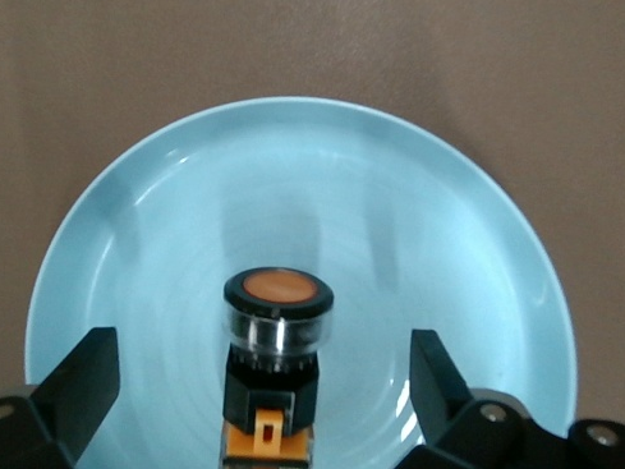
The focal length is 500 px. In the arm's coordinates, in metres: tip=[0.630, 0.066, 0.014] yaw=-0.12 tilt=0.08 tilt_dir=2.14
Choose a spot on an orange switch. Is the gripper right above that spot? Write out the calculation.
Orange switch: at (276, 331)
Spot straight below the gripper: (264, 356)
Offset right in the image ≈ 0.005 m
Offset up in the image ≈ 0.016 m
Image right, in the arm's axes = (cos(yaw), sin(yaw)) = (cos(-0.12), sin(-0.12)) = (0.993, -0.120)
Image up, in the arm's axes = (-sin(yaw), cos(yaw)) = (0.120, 0.993)
Move = offset right · image right + offset up · image up = 0.005 · (0.993, -0.120) + 0.016 · (0.120, 0.993) = (0.007, 0.015) m
New position = tip + move = (0.630, 0.066) + (0.007, 0.015) = (0.637, 0.081) m
Length of the move = √(0.007² + 0.015²) = 0.017 m
Lined up (within 0.02 m)? 0.017 < 0.02, so yes
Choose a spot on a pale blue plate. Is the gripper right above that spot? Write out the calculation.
Pale blue plate: at (203, 189)
Spot straight below the gripper: (264, 356)
Offset right in the image ≈ -0.023 m
Offset up in the image ≈ 0.055 m
Image right, in the arm's axes = (cos(yaw), sin(yaw)) = (cos(-0.12), sin(-0.12)) = (0.993, -0.120)
Image up, in the arm's axes = (-sin(yaw), cos(yaw)) = (0.120, 0.993)
Move = offset right · image right + offset up · image up = -0.023 · (0.993, -0.120) + 0.055 · (0.120, 0.993) = (-0.016, 0.057) m
New position = tip + move = (0.630, 0.066) + (-0.016, 0.057) = (0.614, 0.123) m
Length of the move = √((-0.016)² + 0.057²) = 0.059 m
Lined up (within 0.02 m)? 0.059 ≥ 0.02, so no
